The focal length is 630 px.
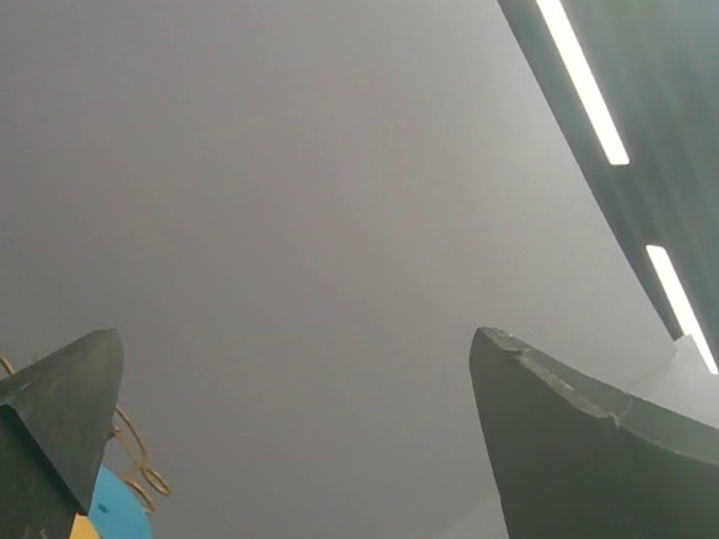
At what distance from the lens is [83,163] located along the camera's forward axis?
661 millimetres

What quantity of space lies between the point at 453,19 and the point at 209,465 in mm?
632

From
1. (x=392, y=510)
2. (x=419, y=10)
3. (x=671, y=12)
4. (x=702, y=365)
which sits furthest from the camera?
(x=671, y=12)

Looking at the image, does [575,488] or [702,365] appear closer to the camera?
[575,488]

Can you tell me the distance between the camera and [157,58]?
0.68 m

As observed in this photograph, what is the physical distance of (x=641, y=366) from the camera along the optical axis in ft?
3.17

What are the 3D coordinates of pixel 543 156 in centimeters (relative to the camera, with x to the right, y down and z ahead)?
(24.5, -15.2, 86.7)

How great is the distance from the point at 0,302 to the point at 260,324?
0.29 meters

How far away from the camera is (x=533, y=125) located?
0.85 meters

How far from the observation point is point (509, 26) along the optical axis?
824 mm

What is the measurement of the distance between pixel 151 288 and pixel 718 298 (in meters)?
2.64

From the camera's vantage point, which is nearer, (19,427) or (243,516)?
(19,427)

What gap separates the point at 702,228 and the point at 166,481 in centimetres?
250.1

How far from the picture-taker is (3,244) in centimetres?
64.4

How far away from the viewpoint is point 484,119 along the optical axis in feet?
2.72

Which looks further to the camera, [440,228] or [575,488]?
[440,228]

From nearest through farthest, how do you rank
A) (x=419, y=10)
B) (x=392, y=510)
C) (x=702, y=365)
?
1. (x=419, y=10)
2. (x=392, y=510)
3. (x=702, y=365)

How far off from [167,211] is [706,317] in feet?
8.98

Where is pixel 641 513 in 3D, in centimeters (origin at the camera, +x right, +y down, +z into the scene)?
(3.3, 2.9, 7.7)

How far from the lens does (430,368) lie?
848mm

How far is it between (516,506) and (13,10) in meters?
0.70

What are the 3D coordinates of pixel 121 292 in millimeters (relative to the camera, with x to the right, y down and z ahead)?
(-272, 26, 696)

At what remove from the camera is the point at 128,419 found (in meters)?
0.72
